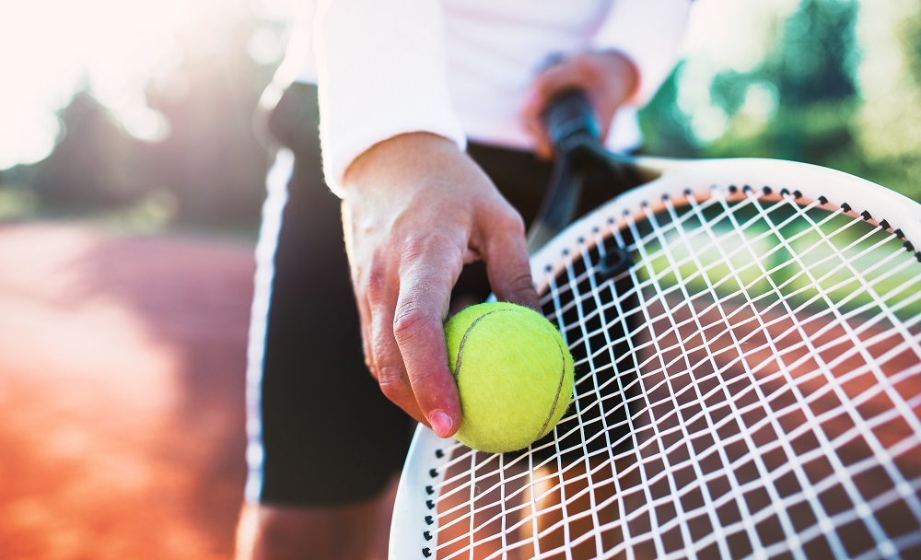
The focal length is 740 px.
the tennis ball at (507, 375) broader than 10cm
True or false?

false

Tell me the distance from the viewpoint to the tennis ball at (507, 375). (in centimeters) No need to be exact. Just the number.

33

